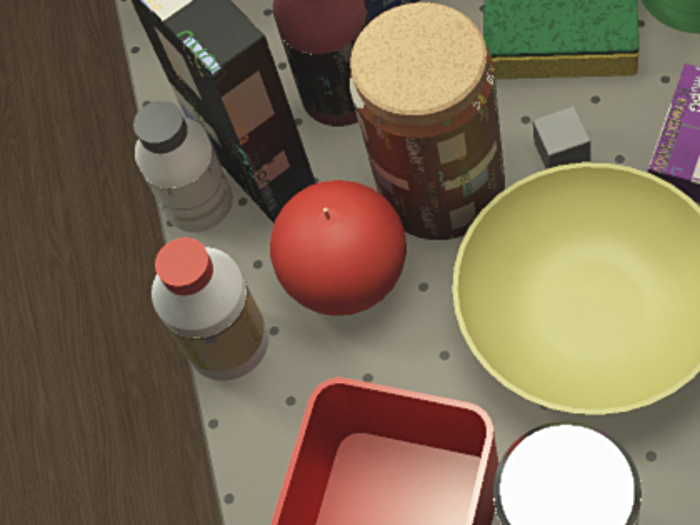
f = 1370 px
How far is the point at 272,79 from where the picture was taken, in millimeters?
Roughly 786 mm from the viewpoint.
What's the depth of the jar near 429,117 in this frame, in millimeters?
About 749 mm from the camera.
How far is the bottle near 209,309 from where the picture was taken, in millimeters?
781 mm or so.
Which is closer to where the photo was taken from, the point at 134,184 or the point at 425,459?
Should be the point at 425,459.
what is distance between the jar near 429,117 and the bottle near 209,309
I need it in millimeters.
It's about 166 mm.
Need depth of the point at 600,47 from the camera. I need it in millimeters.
887 mm from the camera.
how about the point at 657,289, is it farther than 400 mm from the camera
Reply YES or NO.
YES
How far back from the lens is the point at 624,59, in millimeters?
Approximately 893 mm.
